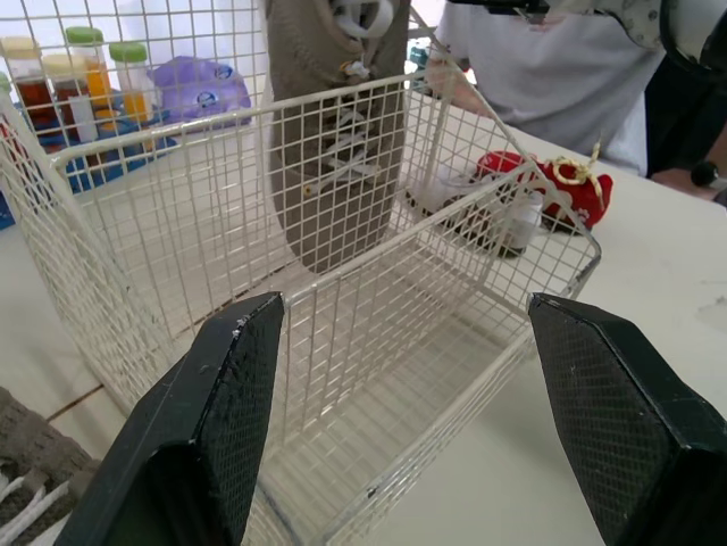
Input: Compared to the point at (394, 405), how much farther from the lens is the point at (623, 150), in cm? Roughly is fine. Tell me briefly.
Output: It's 62 cm farther away.
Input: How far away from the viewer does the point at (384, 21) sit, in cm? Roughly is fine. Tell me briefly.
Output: Approximately 24 cm.
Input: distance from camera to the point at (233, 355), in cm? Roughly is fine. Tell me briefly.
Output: Approximately 7 cm.
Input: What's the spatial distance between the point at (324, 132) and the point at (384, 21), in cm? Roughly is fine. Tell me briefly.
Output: Just about 7 cm.
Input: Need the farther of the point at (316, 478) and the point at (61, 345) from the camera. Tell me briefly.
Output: The point at (61, 345) is further away.
